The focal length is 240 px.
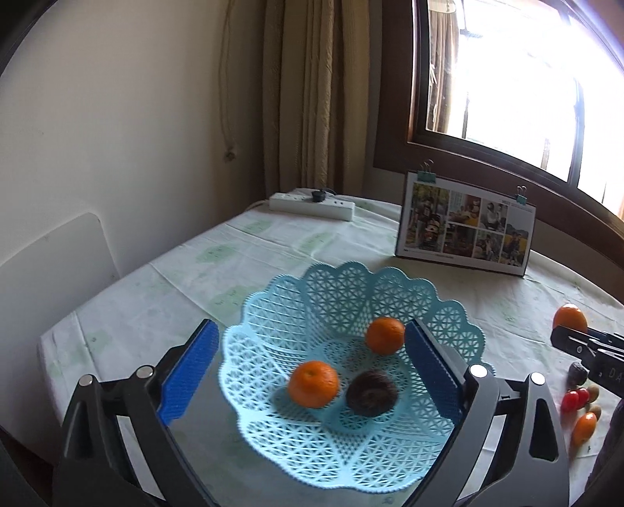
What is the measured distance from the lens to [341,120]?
685mm

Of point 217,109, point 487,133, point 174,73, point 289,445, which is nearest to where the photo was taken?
point 289,445

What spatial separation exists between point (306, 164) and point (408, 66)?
517 millimetres

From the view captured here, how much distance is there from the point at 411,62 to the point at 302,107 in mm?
418

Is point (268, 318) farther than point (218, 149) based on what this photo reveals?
No

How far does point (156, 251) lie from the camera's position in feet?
1.986

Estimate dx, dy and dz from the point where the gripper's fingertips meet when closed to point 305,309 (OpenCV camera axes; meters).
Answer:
(-0.004, 0.018, 0.107)

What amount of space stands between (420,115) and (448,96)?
0.189 meters

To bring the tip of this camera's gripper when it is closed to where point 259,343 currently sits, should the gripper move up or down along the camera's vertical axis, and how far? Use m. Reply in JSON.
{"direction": "down", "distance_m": 0.040}

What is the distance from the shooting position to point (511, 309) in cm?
26.4

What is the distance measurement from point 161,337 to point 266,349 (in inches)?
4.91

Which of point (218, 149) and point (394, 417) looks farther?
point (218, 149)

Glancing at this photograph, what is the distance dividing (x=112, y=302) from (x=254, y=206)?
1.270 ft

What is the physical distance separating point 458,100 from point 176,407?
113.0cm

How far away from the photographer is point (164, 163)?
21.31 inches

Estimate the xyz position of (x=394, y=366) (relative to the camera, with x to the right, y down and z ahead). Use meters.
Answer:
(0.081, 0.105, 0.202)

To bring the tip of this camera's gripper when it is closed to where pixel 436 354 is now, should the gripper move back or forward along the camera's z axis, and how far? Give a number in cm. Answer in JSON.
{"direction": "back", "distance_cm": 5.2}

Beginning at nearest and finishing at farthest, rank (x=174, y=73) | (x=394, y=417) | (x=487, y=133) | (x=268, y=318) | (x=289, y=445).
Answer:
(x=289, y=445) < (x=394, y=417) < (x=268, y=318) < (x=174, y=73) < (x=487, y=133)

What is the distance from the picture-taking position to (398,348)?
19.8cm

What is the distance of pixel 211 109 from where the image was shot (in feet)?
1.950

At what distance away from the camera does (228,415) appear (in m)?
0.156

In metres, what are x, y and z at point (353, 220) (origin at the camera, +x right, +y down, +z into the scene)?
(0.092, -0.076, 0.501)

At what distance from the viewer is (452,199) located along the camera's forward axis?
34.0cm

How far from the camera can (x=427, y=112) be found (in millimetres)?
710

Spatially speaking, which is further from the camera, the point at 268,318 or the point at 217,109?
the point at 217,109

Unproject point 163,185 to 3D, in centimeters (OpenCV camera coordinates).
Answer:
(-40.9, -19.9, 56.2)

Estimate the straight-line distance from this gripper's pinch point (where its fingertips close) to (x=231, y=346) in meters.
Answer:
0.074
